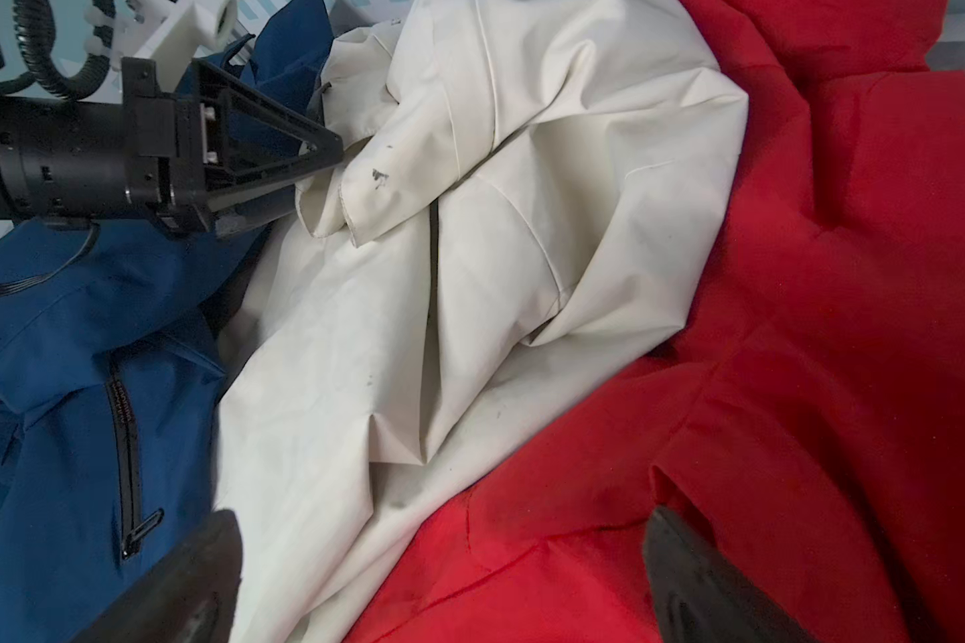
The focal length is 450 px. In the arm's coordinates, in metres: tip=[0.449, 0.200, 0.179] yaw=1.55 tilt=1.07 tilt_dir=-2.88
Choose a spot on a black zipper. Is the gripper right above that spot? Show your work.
Black zipper: at (134, 526)
Where the gripper would land: (545, 559)
Gap right in the picture ~ -0.267 m
Gap up in the picture ~ 0.017 m
Picture right, in the arm's axes = (cos(yaw), sin(yaw)) = (cos(1.55), sin(1.55)) = (0.021, 1.000)
Picture up, in the arm's axes = (-sin(yaw), cos(yaw)) = (-1.000, 0.021)
Move = gap right * picture right + gap up * picture up = -0.267 * (0.021, 1.000) + 0.017 * (-1.000, 0.021) = (-0.023, -0.267) m
Goal = tip + move = (0.449, 0.200) + (-0.023, -0.267) = (0.426, -0.067) m
Length of the move = sqrt((-0.023)**2 + (-0.267)**2) = 0.268 m
Lined up (within 0.02 m)? 0.268 >= 0.02, so no
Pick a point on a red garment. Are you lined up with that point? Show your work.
Red garment: at (862, 414)
Where the gripper would land: (545, 559)
Gap right in the picture ~ 0.096 m
Gap up in the picture ~ 0.032 m
Picture right, in the arm's axes = (cos(yaw), sin(yaw)) = (cos(1.55), sin(1.55)) = (0.021, 1.000)
Picture up, in the arm's axes = (-sin(yaw), cos(yaw)) = (-1.000, 0.021)
Move = gap right * picture right + gap up * picture up = 0.096 * (0.021, 1.000) + 0.032 * (-1.000, 0.021) = (-0.030, 0.097) m
Goal = tip + move = (0.449, 0.200) + (-0.030, 0.097) = (0.419, 0.297) m
Length of the move = sqrt((-0.030)**2 + 0.097**2) = 0.102 m
Lined up (within 0.02 m)? 0.102 >= 0.02, so no
